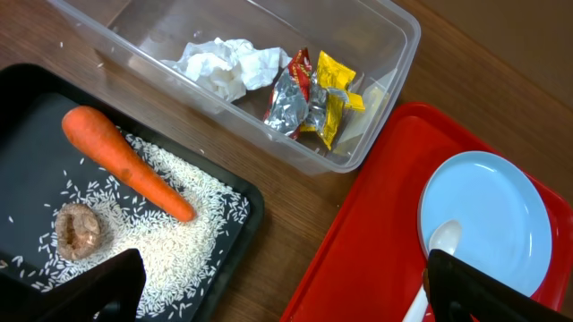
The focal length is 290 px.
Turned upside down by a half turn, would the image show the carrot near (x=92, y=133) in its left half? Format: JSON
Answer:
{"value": "no"}
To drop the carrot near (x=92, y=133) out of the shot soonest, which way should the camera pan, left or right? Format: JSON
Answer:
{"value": "right"}
